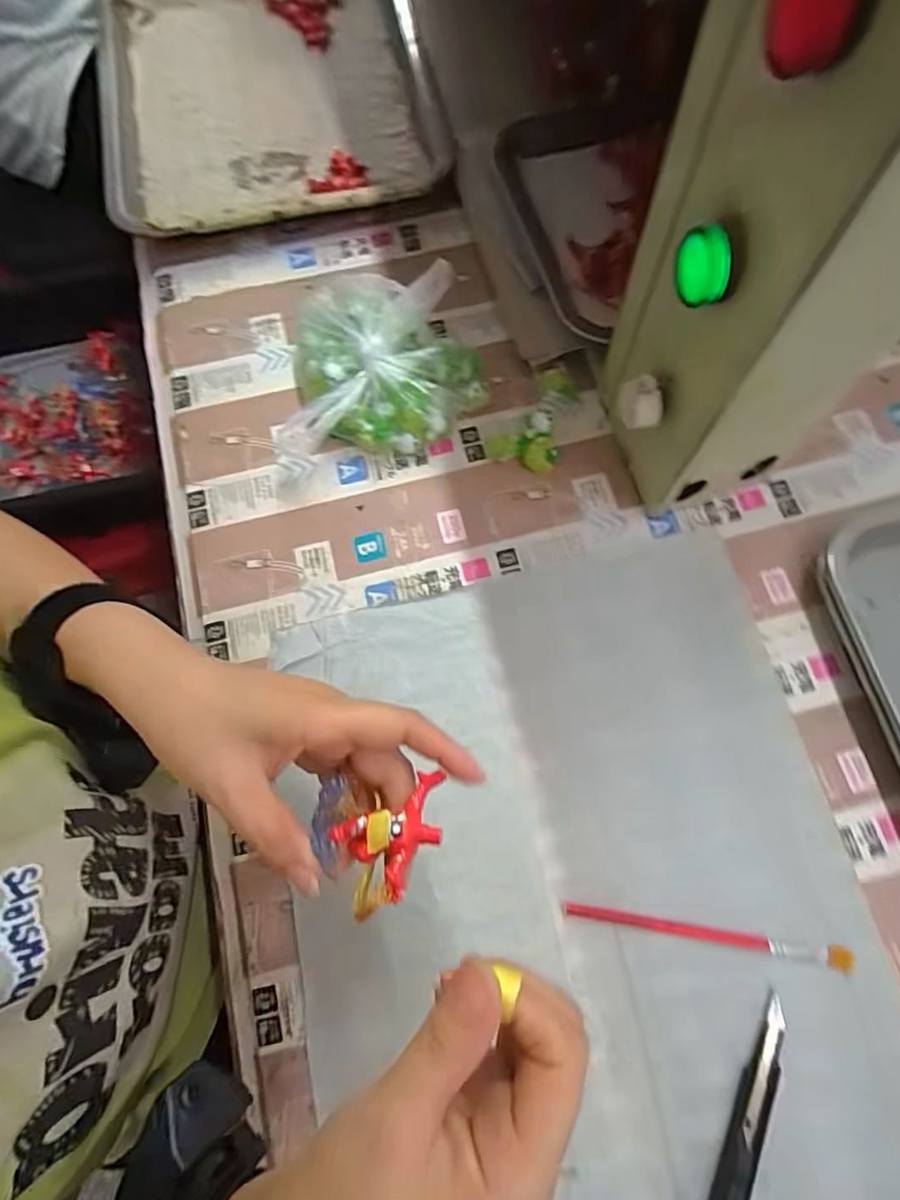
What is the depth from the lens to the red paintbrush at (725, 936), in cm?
27.6
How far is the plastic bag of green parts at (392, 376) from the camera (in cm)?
35.3
